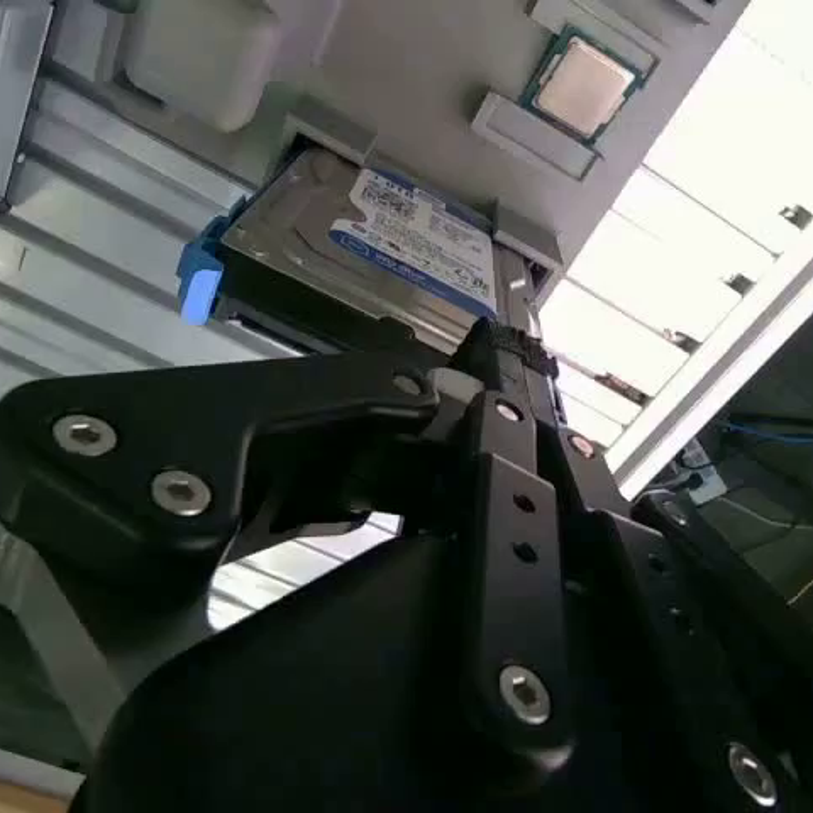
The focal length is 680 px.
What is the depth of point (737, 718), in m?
0.071
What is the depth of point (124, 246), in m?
0.332
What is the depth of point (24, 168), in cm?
31.2
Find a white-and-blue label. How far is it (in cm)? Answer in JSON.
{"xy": [419, 241], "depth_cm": 23.8}
